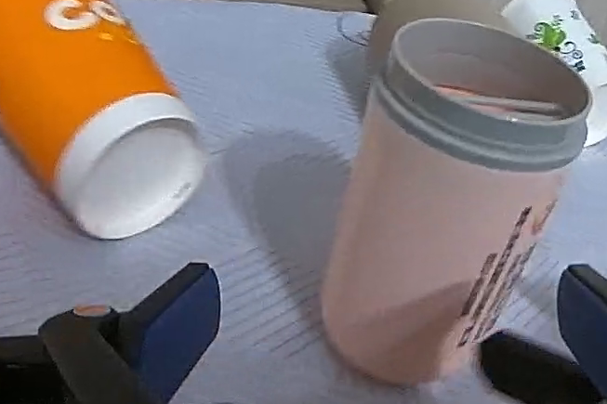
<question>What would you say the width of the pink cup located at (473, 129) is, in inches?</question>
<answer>2.2in.</answer>
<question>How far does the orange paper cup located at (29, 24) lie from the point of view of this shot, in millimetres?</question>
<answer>250mm.</answer>
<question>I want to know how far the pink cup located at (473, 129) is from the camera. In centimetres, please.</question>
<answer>17.0cm.</answer>
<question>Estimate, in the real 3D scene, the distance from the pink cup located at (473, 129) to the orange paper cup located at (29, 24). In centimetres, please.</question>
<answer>18.6cm.</answer>
